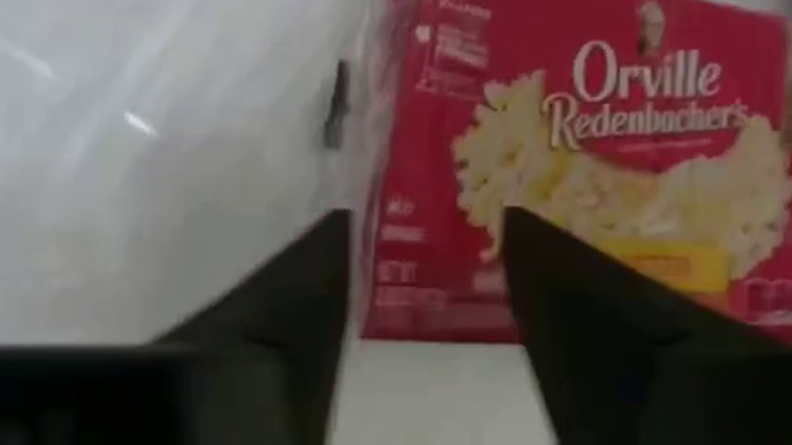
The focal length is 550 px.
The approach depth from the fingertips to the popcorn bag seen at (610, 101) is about 5 cm.
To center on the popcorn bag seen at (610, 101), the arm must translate right.
